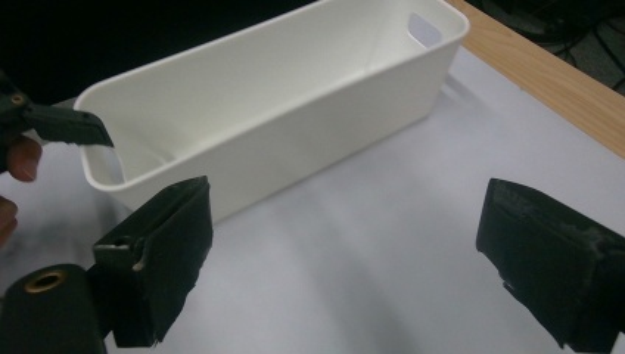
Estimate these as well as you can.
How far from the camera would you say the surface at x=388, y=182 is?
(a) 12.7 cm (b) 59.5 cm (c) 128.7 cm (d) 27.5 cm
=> d
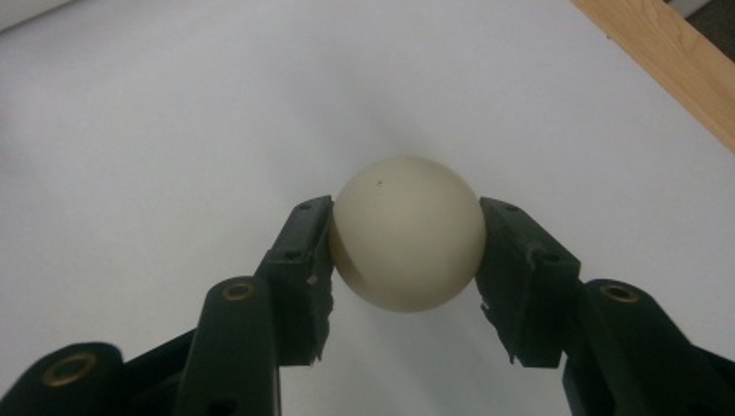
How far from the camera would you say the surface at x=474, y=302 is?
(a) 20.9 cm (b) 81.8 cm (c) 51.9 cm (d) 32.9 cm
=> a
